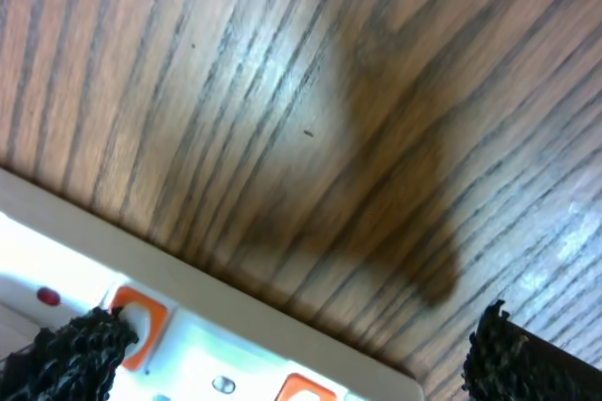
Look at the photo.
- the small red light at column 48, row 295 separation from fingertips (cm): 7.0
